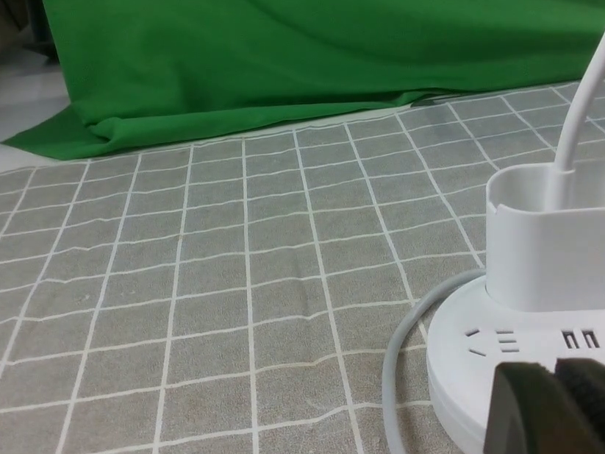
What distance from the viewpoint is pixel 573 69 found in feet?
2.244

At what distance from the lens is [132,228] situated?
532mm

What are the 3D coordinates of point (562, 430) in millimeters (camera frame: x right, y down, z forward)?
(36, 28, 93)

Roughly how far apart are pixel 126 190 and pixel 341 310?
0.276 meters

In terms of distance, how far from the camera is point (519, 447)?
0.097 meters

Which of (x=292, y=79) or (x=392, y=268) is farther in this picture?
(x=292, y=79)

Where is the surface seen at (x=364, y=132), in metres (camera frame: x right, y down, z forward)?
(0.059, -0.090, 0.635)

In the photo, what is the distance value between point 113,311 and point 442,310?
0.724 feet

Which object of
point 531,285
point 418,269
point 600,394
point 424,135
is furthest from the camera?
point 424,135

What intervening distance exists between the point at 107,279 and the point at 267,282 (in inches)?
4.66

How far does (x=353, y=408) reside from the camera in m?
0.331

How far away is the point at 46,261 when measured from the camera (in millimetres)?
504

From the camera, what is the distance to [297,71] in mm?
697

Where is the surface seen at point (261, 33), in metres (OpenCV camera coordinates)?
(-0.042, -0.195, 0.676)

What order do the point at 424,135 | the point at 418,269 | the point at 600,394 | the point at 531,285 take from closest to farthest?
1. the point at 600,394
2. the point at 531,285
3. the point at 418,269
4. the point at 424,135

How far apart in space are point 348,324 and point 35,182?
1.266 feet

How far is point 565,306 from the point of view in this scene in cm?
31.3

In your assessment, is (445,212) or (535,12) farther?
(535,12)

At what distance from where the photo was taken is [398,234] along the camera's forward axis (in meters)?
0.471

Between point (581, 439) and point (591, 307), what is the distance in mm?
242

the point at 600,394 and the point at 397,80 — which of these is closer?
the point at 600,394

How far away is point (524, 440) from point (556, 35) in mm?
655

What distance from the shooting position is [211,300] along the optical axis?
17.00 inches
